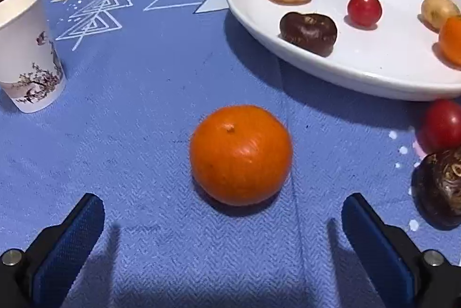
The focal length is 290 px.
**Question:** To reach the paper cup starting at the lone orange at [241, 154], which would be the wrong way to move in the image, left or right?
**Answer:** right

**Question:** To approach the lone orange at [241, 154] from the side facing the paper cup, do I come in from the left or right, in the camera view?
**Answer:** left

